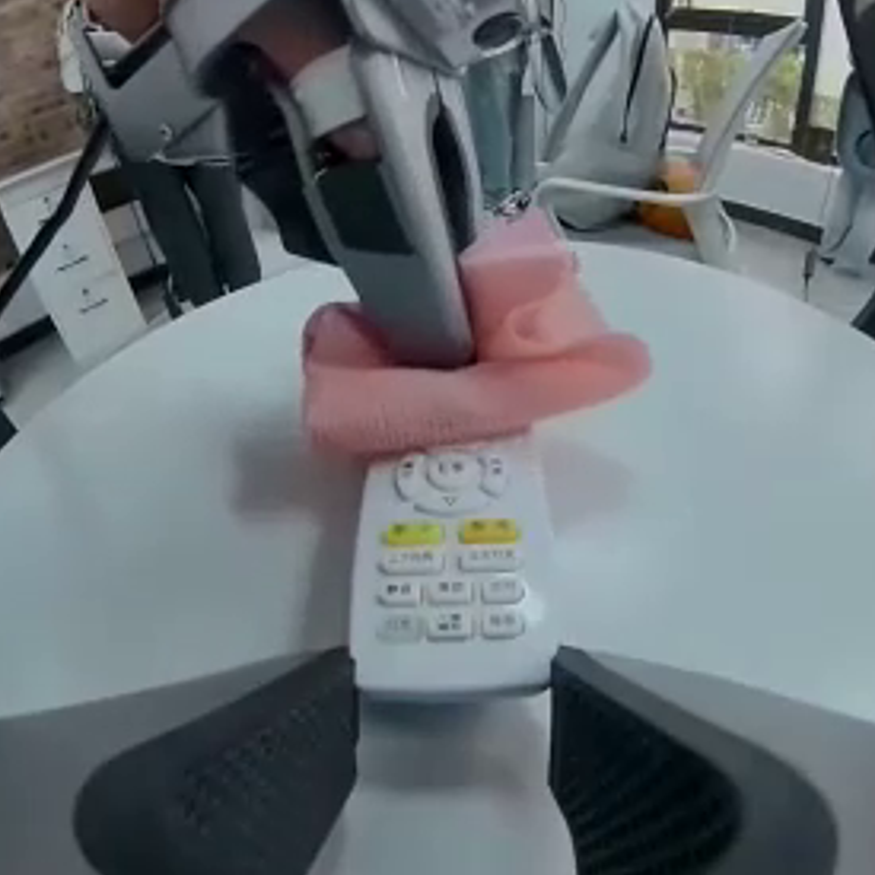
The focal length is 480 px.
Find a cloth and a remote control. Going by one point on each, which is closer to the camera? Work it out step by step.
Cloth: at (548, 354), depth: about 14.8 cm
Remote control: at (456, 555), depth: about 12.2 cm
Compare the depths: 12.2 < 14.8
Answer: remote control
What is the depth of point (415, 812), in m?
0.095
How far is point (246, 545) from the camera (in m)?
0.159
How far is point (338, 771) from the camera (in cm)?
9.8
